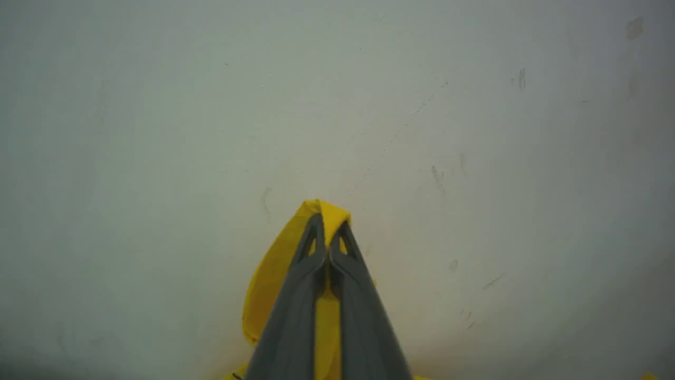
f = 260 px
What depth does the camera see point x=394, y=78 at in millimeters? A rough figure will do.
186 mm
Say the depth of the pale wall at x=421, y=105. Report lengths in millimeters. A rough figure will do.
196 mm
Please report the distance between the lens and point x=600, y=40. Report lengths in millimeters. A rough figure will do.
196 mm
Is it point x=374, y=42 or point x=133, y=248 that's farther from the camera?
point x=133, y=248
